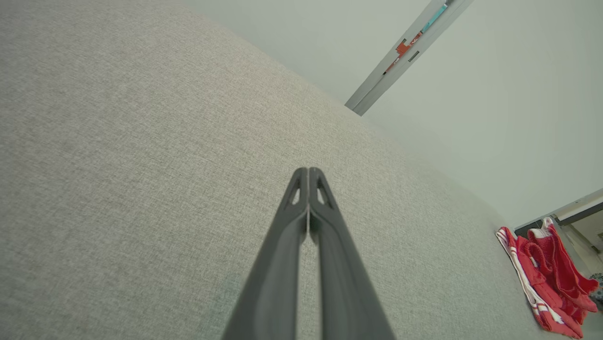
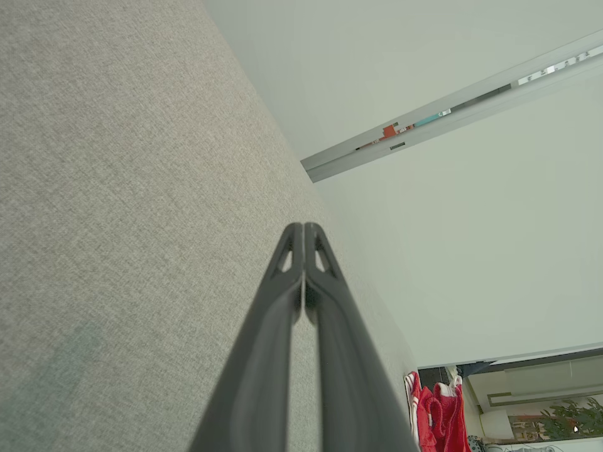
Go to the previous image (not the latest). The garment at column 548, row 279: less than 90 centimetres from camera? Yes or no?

yes

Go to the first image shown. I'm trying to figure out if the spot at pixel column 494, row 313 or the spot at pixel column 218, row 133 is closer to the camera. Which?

the spot at pixel column 218, row 133

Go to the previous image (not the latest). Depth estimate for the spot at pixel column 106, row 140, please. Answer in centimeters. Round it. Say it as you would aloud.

seventeen centimetres

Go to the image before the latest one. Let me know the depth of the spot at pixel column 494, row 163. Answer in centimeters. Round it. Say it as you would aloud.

eighty-three centimetres

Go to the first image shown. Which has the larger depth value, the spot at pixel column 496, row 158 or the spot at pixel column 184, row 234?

the spot at pixel column 496, row 158

